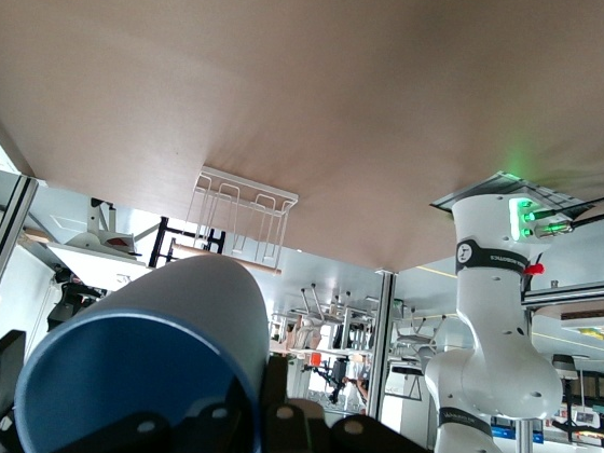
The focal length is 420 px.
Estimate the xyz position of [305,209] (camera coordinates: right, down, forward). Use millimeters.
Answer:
(9, -41, 1042)

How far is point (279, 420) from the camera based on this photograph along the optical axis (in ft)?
0.370

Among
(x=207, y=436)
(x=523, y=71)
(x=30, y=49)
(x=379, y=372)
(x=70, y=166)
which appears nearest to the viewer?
(x=207, y=436)

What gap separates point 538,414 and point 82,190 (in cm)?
119.4

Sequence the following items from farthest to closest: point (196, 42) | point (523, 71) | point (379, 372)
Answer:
point (379, 372) → point (196, 42) → point (523, 71)

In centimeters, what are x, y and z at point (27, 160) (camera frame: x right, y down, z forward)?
(-69.5, -16.8, 103.3)

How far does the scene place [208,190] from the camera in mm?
1000

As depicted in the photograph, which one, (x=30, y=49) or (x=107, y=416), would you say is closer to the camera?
(x=107, y=416)

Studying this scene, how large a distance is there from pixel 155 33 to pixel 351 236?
77.2 centimetres

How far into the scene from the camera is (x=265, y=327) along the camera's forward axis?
6.81 inches

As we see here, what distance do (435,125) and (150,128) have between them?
1.666 feet

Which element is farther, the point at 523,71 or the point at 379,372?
the point at 379,372

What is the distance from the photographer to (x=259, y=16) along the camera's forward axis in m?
0.484

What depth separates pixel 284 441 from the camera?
0.336 ft

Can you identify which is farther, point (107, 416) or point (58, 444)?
point (107, 416)

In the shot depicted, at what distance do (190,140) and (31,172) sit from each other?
602 millimetres

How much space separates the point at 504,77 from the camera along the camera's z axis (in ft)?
1.676

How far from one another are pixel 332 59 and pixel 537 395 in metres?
0.553

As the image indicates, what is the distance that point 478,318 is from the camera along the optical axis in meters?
0.712

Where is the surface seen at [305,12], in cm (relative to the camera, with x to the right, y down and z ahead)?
(0.4, -24.0, 46.6)

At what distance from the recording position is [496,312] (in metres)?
0.699

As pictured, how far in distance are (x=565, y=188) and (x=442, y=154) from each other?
0.236 m

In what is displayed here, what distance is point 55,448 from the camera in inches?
5.62
